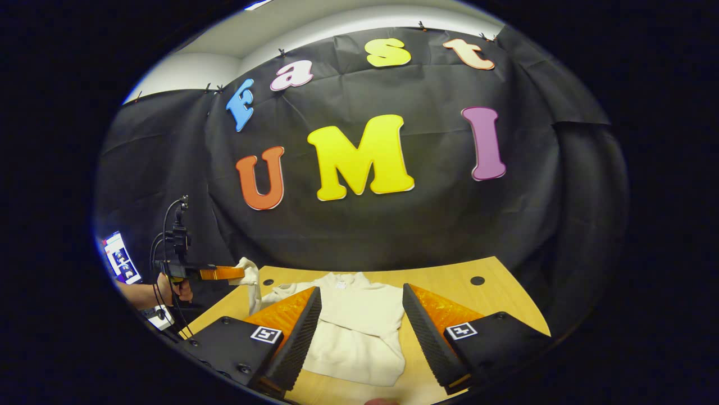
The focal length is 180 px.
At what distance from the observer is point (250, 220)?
30.71 inches

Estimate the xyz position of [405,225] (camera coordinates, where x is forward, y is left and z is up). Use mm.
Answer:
(636, -164, -73)

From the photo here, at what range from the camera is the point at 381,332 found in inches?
13.84

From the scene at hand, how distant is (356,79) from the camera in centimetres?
55.9

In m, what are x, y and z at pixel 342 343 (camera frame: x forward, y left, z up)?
(0.327, 0.044, -0.389)

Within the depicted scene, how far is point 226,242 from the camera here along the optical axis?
84.8 cm

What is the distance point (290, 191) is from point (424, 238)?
0.571 metres

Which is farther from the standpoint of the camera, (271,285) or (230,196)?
(230,196)

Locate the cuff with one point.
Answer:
(250, 279)

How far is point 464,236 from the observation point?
605mm

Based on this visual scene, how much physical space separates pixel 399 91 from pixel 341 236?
26.96 inches

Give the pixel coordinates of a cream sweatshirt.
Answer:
(360,321)

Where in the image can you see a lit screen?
[119, 260]

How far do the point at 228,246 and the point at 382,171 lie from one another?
999 mm

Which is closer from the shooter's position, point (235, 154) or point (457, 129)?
point (457, 129)

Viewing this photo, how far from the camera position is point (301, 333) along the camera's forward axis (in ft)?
0.261

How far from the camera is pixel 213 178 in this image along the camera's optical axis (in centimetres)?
77.8

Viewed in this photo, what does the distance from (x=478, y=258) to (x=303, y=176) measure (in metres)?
0.820

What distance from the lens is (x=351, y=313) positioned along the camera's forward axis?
1.425 feet

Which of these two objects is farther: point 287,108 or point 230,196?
point 230,196
